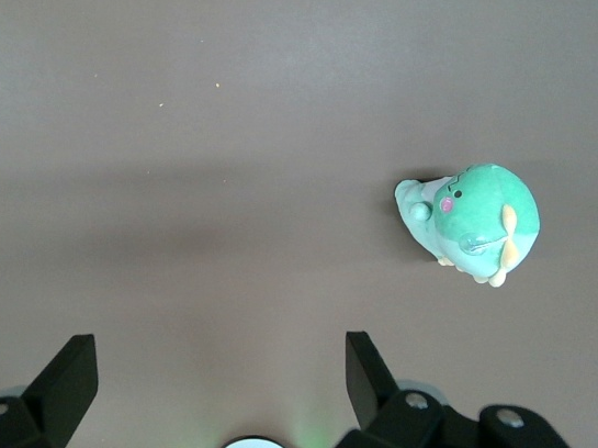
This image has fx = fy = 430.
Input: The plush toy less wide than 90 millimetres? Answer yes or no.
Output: no
